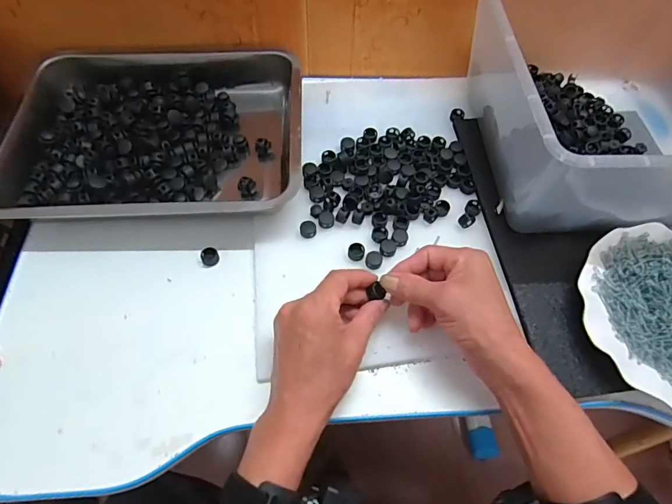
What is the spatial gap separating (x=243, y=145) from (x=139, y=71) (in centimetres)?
16.7

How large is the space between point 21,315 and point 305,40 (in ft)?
1.43

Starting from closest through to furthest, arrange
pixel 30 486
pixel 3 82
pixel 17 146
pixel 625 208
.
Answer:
pixel 30 486, pixel 625 208, pixel 17 146, pixel 3 82

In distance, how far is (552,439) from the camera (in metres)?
0.31

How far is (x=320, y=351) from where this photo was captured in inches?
12.95

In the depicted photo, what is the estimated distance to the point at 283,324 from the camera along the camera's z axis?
34.4 cm

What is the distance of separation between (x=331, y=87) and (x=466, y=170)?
21.3 centimetres

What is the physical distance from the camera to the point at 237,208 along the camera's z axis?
1.408ft

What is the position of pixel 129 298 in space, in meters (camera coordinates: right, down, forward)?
(-0.199, 0.045, 0.425)

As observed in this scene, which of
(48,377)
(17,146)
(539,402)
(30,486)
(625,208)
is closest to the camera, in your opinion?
(539,402)

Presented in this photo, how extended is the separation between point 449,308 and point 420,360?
82 mm

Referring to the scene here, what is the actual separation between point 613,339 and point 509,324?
0.13 metres

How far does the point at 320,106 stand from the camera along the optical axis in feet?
1.78

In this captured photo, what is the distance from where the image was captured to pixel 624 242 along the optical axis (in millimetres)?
416

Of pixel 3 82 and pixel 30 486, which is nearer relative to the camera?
pixel 30 486

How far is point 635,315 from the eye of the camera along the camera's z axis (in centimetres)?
39.1

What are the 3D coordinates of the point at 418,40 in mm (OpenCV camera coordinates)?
(107, -273, 550)

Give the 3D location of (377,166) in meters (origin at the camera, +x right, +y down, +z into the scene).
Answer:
(0.048, -0.098, 0.490)

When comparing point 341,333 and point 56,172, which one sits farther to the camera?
point 56,172

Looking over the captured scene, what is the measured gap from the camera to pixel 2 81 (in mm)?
554

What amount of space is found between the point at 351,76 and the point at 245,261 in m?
0.32

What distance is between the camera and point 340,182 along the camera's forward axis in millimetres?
477
